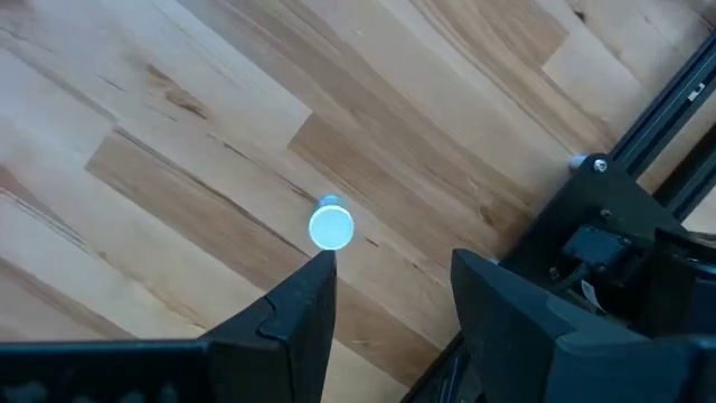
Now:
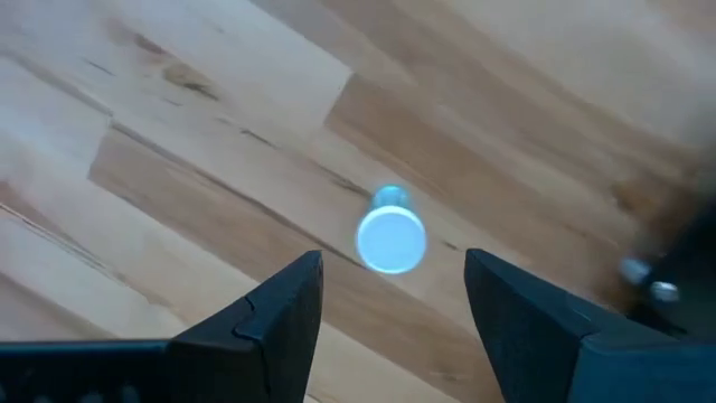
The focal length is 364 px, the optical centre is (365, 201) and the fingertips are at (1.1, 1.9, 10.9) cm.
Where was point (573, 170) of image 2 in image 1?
[457, 194]
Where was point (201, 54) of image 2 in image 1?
[199, 85]
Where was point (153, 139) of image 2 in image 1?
[150, 144]
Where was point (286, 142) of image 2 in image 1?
[258, 157]
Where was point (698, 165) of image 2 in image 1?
[531, 199]
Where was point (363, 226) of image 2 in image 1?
[313, 218]
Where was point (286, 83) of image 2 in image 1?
[262, 114]
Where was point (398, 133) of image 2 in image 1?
[340, 158]
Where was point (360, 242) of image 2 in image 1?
[310, 231]
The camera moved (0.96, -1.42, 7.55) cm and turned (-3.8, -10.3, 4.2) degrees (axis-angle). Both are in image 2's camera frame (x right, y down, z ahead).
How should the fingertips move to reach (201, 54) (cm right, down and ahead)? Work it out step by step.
In image 1: (199, 85)
Lens distortion: small
With the camera's turn undone = (199, 85) rotated by (3.8, 10.3, -4.2) degrees = (262, 76)
Shift in x = 262 − 201 = 61 px
Pixels from centre = 262 − 365 = -103 px
Depth = (focal length × move right − pixels from centre × move ahead) / shift = (364 × 0.96 − (-103) × 7.55) / 61 = (349.44 − (-777.65)) / 61 = 1127.09 / 61 = 18.5 cm
Right of the camera = (x − centre x) × depth / focal length = (201 − 365) × 18.5 / 364 = -8.3 cm
Down from the camera = (y − centre y) × depth / focal length = (54 − 201) × 18.5 / 364 = -7.5 cm
Offset = (right, down, depth) − fingertips = (-8.3, -7.5, 18.5) − (1.1, 1.9, 10.9) = (-9.4, -9.4, 7.6) cm
Between the fingers? no
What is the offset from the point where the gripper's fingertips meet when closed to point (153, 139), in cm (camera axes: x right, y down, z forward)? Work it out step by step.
In image 1: (150, 144)
Lens distortion: small
With the camera's turn undone = (150, 144) rotated by (3.8, 10.3, -4.2) degrees = (225, 137)
Shift in x = 225 − 153 = 72 px
Pixels from centre = 225 − 365 = -140 px
Depth = (focal length × move right − pixels from centre × move ahead) / shift = (364 × 0.96 − (-140) × 7.55) / 72 = (349.44 − (-1057)) / 72 = 1406.44 / 72 = 19.5 cm
Right of the camera ≈ -11.5 cm
Down from the camera ≈ -3.4 cm
Offset = (right, down, depth) − fingertips = (-11.5, -3.4, 19.5) − (1.1, 1.9, 10.9) = (-12.6, -5.3, 8.6) cm
Between the fingers? no
